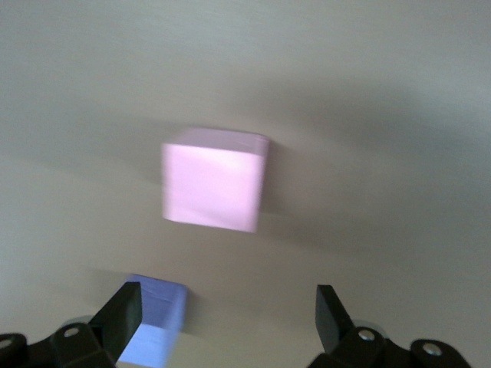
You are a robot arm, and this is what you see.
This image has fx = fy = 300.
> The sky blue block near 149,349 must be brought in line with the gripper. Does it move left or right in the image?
right
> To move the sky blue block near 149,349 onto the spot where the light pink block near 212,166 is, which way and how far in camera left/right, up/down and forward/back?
right by 7.1 centimetres, then up by 17.0 centimetres, then back by 8.0 centimetres
